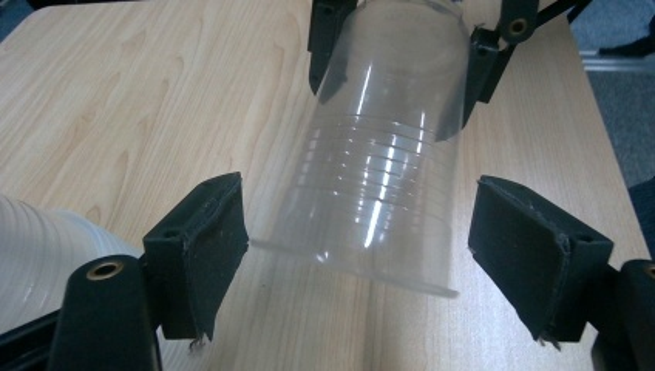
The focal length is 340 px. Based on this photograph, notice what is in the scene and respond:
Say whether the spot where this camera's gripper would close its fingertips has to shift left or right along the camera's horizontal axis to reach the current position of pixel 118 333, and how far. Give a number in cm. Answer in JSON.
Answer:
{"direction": "left", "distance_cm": 4.2}

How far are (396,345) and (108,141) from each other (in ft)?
0.892

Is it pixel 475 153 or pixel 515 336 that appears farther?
pixel 475 153

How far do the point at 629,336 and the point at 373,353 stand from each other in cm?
13.0

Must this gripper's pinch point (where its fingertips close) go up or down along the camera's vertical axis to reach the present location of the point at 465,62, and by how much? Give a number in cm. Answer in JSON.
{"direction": "up", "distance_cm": 5.0}

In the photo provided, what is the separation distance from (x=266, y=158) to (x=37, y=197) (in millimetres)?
183

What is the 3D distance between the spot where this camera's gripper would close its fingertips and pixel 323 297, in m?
0.093

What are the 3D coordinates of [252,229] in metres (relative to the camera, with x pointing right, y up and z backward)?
(-0.048, -0.028, -0.216)

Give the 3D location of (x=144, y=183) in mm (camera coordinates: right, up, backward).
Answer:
(-137, 2, -250)

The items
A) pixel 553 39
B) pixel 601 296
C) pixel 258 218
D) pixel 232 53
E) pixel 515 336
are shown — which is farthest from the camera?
pixel 232 53

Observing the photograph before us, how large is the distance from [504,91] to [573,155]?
0.219 ft

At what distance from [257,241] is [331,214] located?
128 millimetres

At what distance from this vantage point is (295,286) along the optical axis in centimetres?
19.3

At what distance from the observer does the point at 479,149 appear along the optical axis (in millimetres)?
225

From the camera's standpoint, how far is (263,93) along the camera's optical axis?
283 mm

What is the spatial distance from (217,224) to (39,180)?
277 mm

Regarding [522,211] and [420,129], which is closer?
[522,211]

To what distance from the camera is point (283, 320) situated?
184 mm

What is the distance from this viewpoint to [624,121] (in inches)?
40.30

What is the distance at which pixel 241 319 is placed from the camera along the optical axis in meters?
0.188

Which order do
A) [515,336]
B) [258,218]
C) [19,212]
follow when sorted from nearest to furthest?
[19,212] → [515,336] → [258,218]

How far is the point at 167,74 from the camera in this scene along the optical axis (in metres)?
0.316

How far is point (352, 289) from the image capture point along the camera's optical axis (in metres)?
0.188

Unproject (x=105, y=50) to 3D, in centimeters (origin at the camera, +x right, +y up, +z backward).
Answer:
(-23.6, 14.5, -35.5)

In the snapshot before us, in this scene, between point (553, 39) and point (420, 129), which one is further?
point (553, 39)

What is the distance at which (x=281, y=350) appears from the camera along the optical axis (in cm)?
17.6

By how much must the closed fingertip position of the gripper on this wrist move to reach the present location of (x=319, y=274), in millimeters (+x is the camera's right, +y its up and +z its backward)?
(-15, -44, -81)
